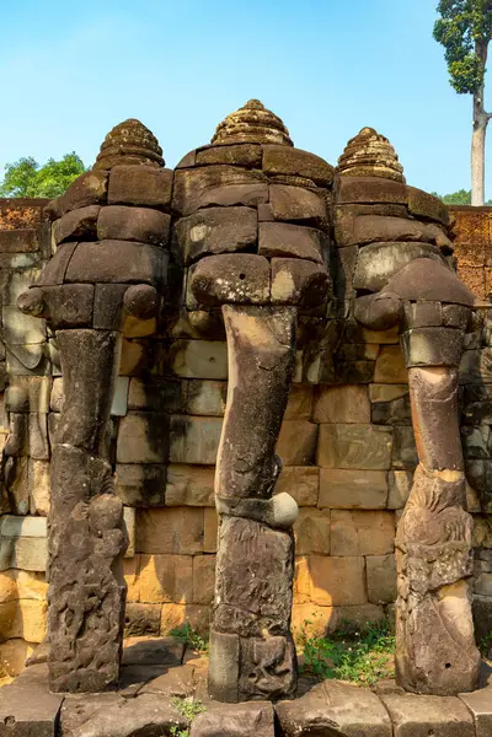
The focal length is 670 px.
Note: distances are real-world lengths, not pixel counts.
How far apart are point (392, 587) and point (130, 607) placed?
2400 millimetres

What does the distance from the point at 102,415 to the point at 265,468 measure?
126 cm

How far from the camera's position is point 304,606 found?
6.16m

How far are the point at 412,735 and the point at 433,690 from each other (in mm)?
409

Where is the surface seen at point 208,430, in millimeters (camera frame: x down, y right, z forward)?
(560, -338, 6027)

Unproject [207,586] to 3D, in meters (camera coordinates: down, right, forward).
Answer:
(1.97, -0.35, 6.04)

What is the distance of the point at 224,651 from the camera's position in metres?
4.53

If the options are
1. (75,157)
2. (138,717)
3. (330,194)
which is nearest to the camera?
(138,717)

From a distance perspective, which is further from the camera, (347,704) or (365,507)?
(365,507)

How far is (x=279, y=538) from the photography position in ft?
15.3

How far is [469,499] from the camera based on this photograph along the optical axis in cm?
644

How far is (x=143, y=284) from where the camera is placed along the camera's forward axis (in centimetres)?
501

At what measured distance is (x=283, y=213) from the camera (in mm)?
5160

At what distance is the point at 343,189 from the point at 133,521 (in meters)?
3.47

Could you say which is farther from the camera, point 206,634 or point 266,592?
point 206,634

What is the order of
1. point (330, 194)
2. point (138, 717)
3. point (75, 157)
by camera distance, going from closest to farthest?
point (138, 717) < point (330, 194) < point (75, 157)

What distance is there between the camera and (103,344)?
4922 mm

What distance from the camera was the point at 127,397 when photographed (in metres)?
5.98

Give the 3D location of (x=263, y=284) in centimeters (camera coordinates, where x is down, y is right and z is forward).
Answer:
(-60, 13, 478)

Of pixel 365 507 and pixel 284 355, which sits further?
pixel 365 507

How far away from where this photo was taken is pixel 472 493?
6426 millimetres

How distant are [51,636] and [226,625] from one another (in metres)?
1.26

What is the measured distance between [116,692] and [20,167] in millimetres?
22329
